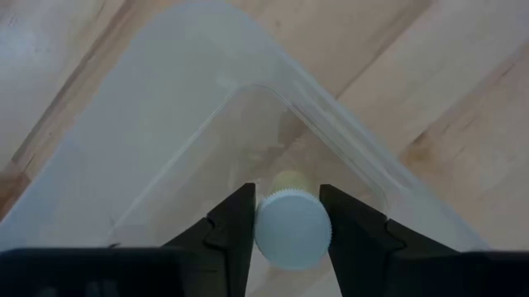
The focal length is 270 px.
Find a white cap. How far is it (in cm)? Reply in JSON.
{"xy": [293, 222], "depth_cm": 8.6}
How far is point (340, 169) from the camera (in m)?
0.16
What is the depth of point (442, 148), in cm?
15.1
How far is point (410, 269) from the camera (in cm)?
5.0
